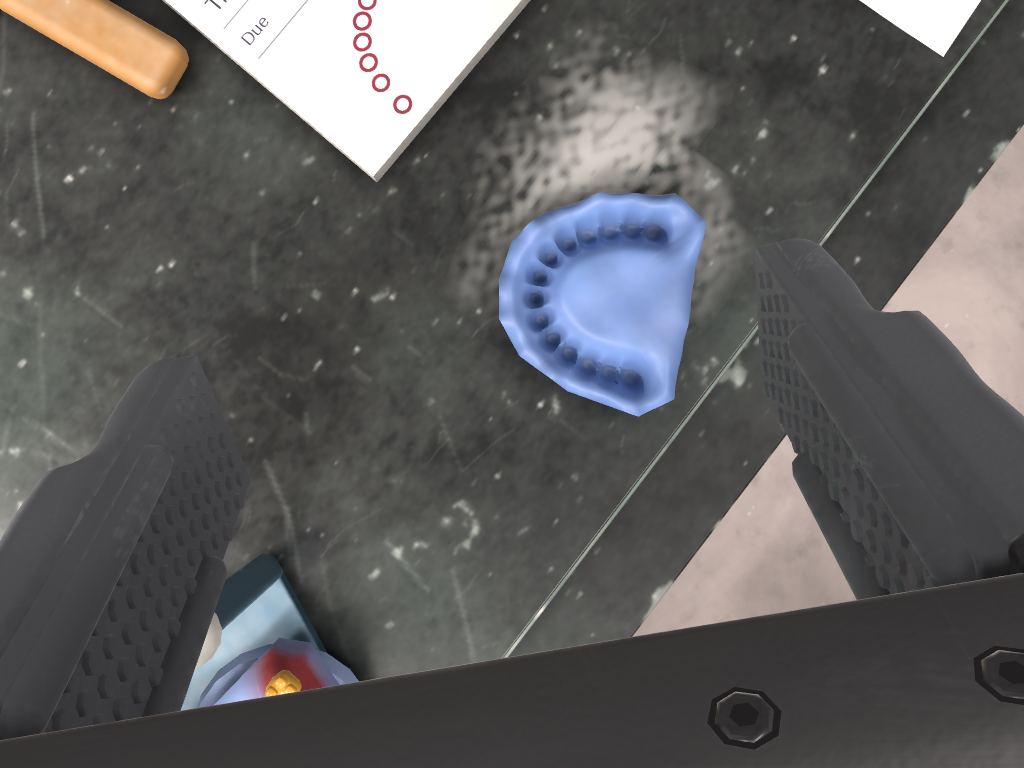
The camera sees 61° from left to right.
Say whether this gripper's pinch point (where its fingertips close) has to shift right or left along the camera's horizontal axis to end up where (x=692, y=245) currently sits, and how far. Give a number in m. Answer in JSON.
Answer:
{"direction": "right", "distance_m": 0.062}

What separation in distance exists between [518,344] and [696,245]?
65 millimetres

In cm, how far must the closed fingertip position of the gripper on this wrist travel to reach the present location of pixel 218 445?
4.8

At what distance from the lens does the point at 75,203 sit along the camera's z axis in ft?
0.968

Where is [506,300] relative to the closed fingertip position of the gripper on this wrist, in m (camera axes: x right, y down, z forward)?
(0.003, -0.025, 0.128)

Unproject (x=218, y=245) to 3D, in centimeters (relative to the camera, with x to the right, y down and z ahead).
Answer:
(-9.9, -4.7, 29.5)

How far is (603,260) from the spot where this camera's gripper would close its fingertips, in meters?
0.136

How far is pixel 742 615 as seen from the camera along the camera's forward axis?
3.480 ft

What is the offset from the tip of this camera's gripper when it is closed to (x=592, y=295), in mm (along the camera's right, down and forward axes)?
(30, -26, 126)

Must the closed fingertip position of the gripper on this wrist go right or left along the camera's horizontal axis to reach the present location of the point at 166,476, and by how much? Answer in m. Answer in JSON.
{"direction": "left", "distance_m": 0.045}

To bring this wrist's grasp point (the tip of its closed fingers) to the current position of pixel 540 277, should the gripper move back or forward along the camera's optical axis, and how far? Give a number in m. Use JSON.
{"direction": "forward", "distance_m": 0.140}

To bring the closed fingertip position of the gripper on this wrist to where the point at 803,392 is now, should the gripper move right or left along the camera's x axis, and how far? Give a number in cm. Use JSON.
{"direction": "right", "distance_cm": 4.7}

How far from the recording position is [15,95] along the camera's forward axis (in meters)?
0.294

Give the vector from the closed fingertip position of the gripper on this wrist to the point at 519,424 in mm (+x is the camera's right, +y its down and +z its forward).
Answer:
(7, 16, 143)

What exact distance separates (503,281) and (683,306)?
5.8cm

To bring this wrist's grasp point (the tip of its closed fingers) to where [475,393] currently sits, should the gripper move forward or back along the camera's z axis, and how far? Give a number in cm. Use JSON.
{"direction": "forward", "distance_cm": 14.3}

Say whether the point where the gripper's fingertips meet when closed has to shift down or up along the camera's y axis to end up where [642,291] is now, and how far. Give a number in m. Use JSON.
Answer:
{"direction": "up", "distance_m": 0.027}

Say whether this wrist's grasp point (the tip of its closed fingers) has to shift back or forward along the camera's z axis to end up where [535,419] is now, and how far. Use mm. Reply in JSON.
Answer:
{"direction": "forward", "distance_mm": 143}

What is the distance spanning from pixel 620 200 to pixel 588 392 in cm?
6.3

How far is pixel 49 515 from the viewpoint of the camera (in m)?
0.114
